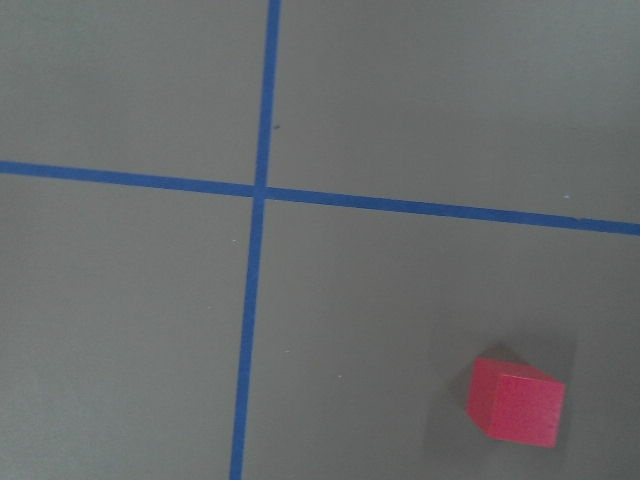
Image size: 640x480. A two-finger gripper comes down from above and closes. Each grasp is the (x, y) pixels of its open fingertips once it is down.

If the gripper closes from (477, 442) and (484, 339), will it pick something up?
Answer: Yes

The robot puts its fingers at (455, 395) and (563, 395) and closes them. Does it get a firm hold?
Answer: Yes

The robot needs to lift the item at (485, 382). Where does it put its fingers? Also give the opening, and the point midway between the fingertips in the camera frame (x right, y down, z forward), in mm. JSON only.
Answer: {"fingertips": [[453, 380], [563, 411]], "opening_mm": 89, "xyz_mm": [143, 117, 352]}

